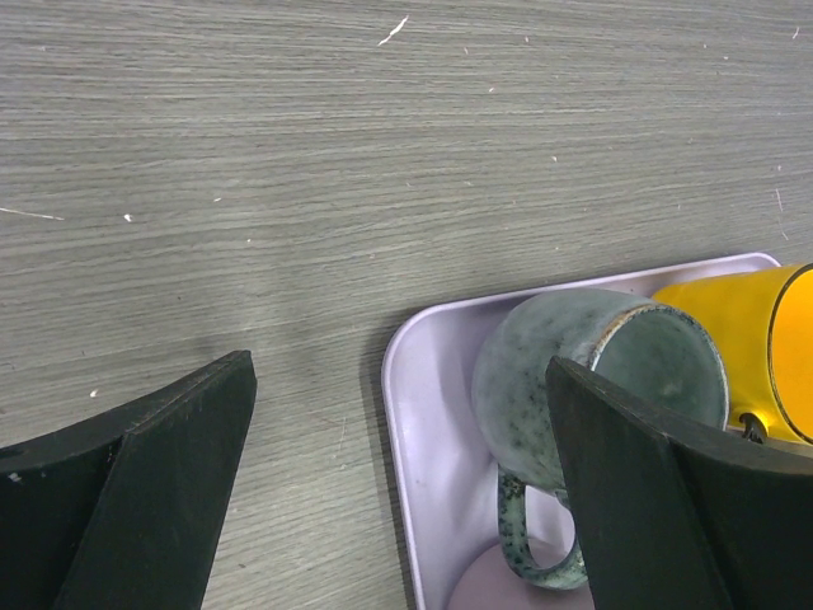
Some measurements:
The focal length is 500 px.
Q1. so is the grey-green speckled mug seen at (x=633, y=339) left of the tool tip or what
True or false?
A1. false

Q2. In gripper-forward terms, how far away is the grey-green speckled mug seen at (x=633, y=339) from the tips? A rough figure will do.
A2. That'd be 5 cm.

